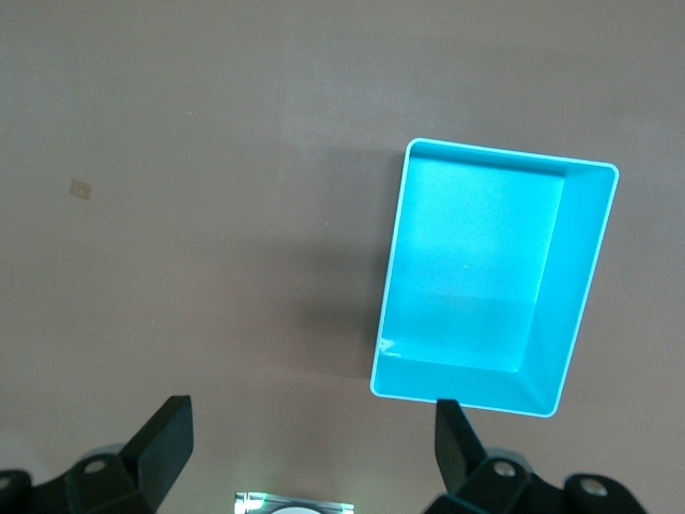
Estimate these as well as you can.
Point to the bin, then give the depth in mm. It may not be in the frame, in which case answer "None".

(488,290), 598mm

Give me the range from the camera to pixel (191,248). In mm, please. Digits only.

597

